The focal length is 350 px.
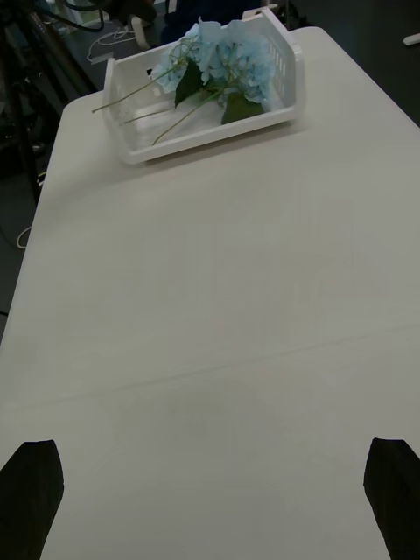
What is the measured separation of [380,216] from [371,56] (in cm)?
224.7

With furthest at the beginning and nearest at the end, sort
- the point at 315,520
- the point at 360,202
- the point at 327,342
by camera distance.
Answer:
the point at 360,202 > the point at 327,342 > the point at 315,520

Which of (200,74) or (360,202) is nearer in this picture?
(360,202)

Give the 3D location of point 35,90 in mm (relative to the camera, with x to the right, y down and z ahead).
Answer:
(-585, -657, 1171)

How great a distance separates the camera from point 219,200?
58.7 cm

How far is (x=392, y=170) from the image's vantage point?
1.762 ft

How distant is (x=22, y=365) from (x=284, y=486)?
1.234ft

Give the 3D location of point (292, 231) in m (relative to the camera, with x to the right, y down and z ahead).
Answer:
(0.129, -0.074, 0.510)

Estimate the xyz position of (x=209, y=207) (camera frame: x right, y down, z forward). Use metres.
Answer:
(0.007, -0.124, 0.582)

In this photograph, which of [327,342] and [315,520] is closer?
[315,520]

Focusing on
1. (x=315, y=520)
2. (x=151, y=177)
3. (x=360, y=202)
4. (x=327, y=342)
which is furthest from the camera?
(x=151, y=177)

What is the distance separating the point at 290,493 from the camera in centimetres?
32.3

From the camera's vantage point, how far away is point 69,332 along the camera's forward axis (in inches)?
19.48

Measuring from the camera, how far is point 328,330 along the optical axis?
408mm

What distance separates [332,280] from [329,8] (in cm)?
324.1

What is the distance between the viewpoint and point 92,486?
0.366 metres

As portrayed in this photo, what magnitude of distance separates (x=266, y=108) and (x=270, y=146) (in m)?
0.110

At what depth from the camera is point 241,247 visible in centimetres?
51.5

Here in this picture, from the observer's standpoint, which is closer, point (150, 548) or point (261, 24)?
point (150, 548)

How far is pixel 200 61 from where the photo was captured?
2.160ft

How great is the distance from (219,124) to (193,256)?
0.349 metres

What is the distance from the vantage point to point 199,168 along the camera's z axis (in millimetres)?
654

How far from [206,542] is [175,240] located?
39.4cm
